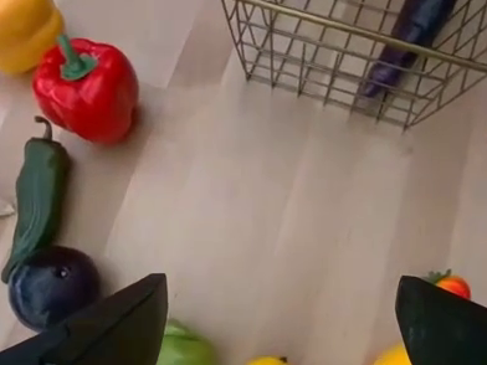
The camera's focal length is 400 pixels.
> Suppose a calibration error shifted a marker from the green stem at (x=80, y=63) to the purple eggplant at (x=411, y=26). In which direction is the shift, right or left?
Right.
> Once the picture is given a quarter turn to the right, is the green stem at (x=80, y=63) positioned lower or higher than the purple eggplant at (x=411, y=26)?
Higher.
> Should an alarm that triggers when the orange-yellow pepper at (x=14, y=26) is right of the gripper in the camera view stay silent?
Yes.
